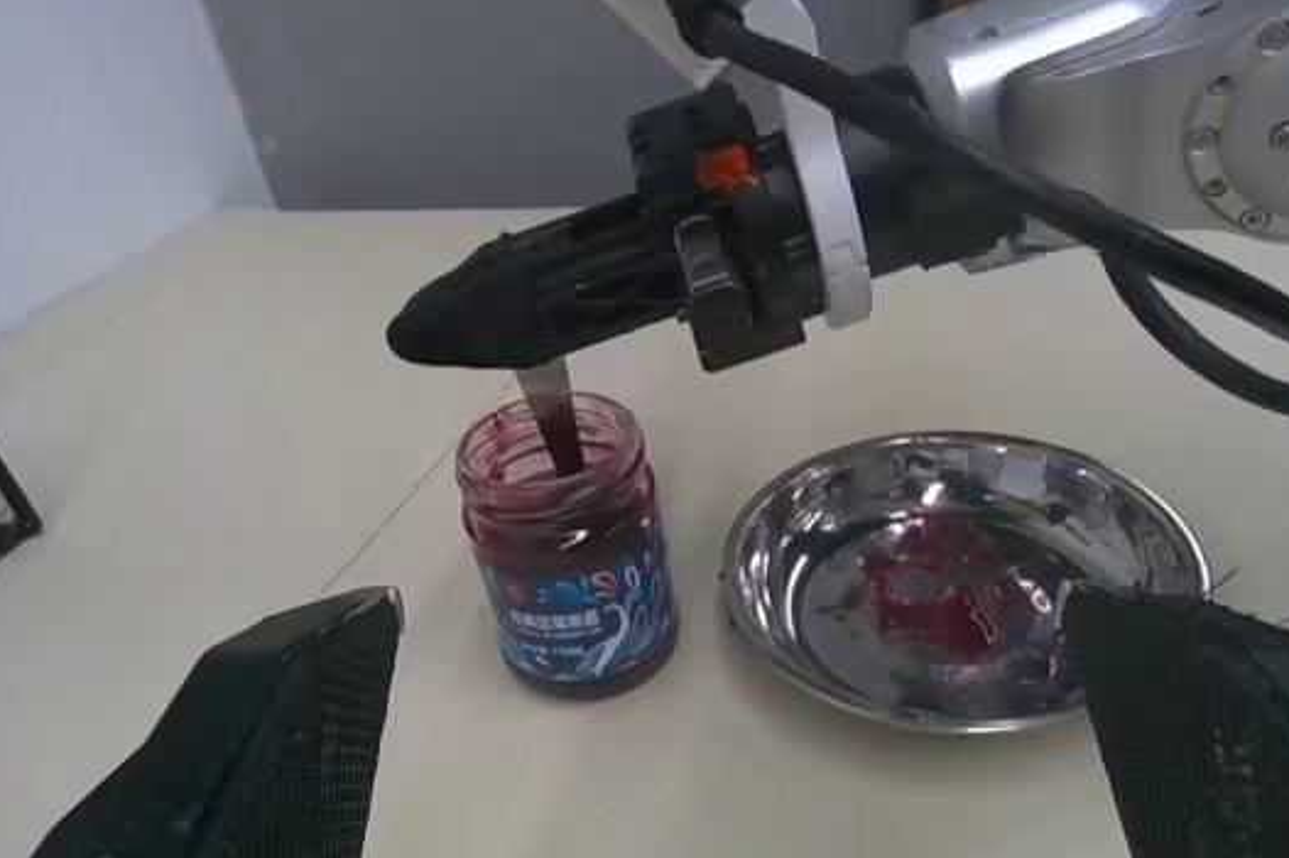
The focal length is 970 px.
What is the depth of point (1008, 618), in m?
0.298
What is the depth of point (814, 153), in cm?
20.9
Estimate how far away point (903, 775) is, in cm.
26.0
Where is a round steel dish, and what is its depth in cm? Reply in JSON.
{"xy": [961, 577], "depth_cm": 31.4}
